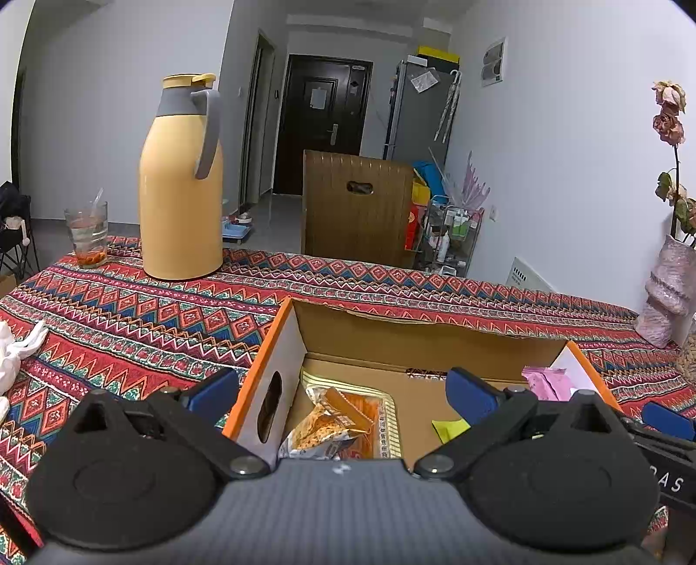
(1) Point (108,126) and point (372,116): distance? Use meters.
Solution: Approximately 3.390m
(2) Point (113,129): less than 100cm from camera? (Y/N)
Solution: N
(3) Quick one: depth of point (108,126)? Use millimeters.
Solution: Approximately 2089mm
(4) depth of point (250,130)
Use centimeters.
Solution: Approximately 325.3cm
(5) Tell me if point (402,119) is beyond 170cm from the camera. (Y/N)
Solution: Y
